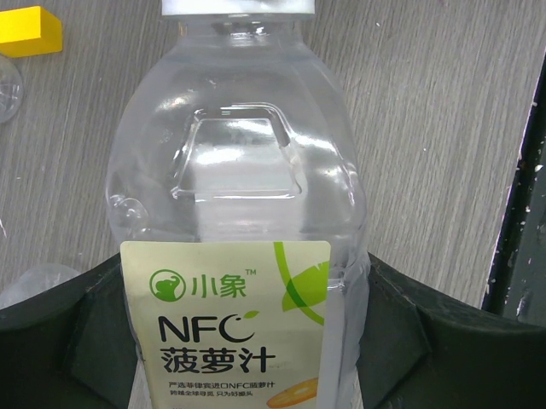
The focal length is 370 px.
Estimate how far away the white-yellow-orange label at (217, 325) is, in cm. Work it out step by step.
Physical span ≈ 5.0 cm
Opposite edges: (133, 325), (322, 325)
Span in the image = 322 − 133 = 189 px
Distance = focal length × physical span ÷ span in the image = 370 × 5.0 ÷ 189 = 9.8 cm
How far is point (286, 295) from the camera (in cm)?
9.2
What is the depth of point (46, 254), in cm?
30.1
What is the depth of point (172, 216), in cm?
8.8
